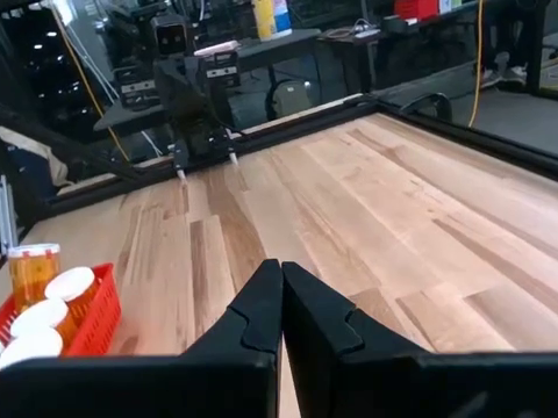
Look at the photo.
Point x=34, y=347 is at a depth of 27 centimetres.
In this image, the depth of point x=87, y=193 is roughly 74 centimetres.
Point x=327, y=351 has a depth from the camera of 6 centimetres.
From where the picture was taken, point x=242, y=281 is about 39 centimetres away.
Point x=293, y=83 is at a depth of 353 centimetres.
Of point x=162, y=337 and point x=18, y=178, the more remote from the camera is point x=18, y=178.
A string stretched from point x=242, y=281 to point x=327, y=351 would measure 34 centimetres.
